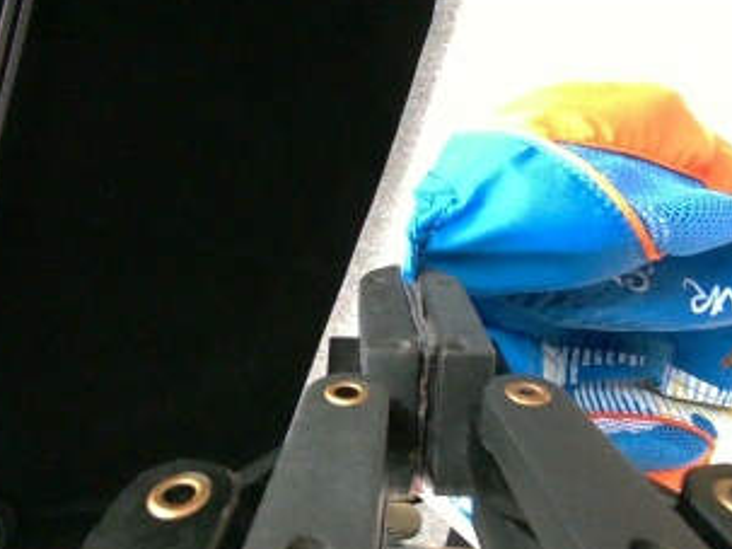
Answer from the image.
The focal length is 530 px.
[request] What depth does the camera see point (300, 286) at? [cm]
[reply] approx. 134.9 centimeters
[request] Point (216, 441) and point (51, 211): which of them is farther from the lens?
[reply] point (216, 441)
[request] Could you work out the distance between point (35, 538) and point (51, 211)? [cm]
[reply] approx. 78.5 centimeters
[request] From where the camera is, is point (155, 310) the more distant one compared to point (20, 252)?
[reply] yes
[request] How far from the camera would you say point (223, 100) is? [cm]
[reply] approx. 108.4 centimeters
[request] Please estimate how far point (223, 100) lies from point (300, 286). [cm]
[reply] approx. 49.0 centimeters
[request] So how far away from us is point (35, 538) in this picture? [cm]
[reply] approx. 120.7 centimeters
